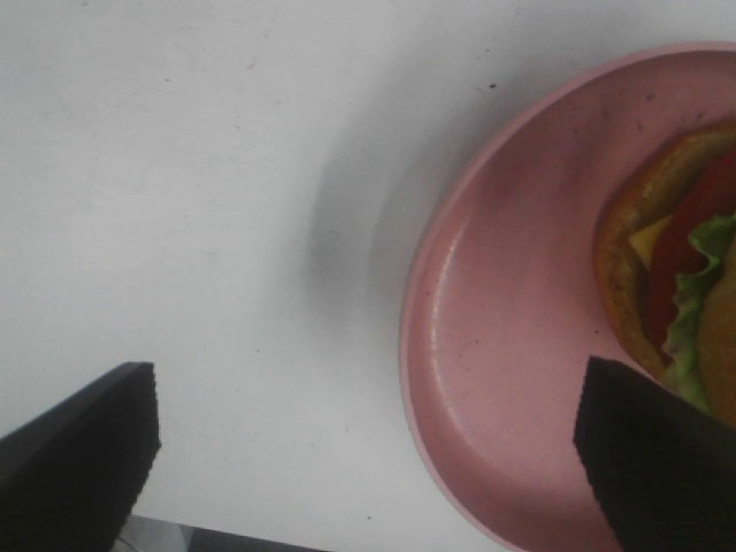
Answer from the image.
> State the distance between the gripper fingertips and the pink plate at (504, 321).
134 mm
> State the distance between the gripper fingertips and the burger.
121 mm
